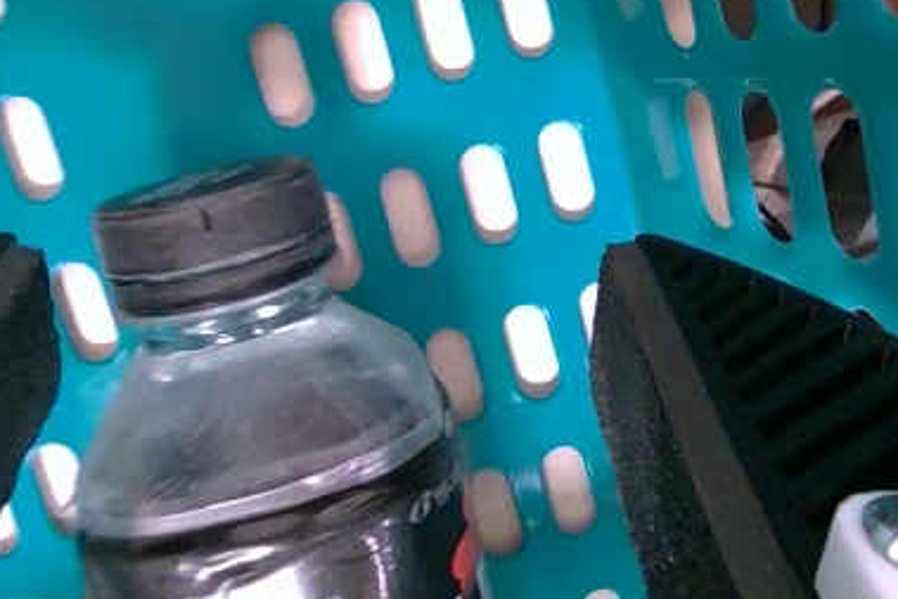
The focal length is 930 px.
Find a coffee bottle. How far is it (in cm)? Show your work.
Position in the image: (283, 574)
Opposite edges: (76, 526), (454, 444)
Size in the image = sqrt((454 - 76)**2 + (526 - 444)**2) = 387 px
Actual size ~ 6.2 cm
Distance = focal length * actual size / size in the image = 930 * 6.2 / 387 = 14.9 cm
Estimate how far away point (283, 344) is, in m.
0.15
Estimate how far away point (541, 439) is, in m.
0.21
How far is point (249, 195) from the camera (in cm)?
14.6
